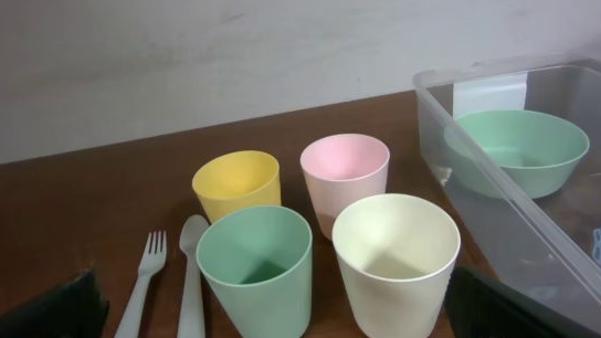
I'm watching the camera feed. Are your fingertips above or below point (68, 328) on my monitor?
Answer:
above
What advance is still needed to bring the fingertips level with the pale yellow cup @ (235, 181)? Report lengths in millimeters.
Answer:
236 mm
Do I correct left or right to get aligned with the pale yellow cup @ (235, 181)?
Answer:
left
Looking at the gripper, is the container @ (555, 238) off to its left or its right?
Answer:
right
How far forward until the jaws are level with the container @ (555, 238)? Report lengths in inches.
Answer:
3.3 in
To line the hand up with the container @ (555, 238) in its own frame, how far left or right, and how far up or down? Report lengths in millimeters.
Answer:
150 mm right, 50 mm down
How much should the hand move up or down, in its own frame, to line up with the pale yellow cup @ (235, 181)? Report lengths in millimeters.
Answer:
101 mm down
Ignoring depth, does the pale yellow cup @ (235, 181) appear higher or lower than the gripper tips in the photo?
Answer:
higher
